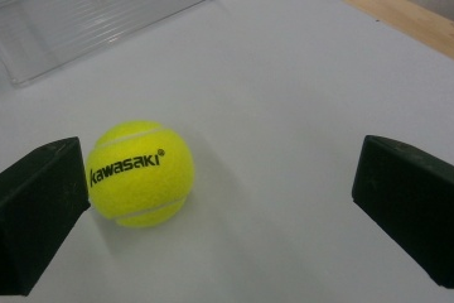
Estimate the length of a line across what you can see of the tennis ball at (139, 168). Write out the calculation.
Actual span ≈ 6.1 cm
Edge pixels: (139, 121), (139, 226)
Span in the image = 226 - 121 = 105 px
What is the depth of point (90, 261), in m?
0.180
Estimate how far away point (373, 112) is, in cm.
23.7
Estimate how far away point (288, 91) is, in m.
0.252
